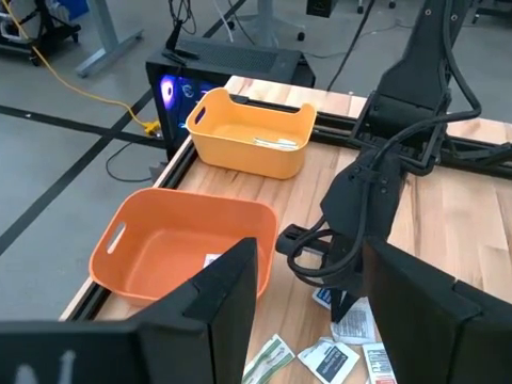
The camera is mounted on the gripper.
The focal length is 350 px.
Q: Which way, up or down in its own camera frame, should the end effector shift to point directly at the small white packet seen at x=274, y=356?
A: down
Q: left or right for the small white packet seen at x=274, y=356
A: left
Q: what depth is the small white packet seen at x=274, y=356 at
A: 0.394 m
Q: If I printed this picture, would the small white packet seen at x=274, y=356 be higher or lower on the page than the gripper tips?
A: lower
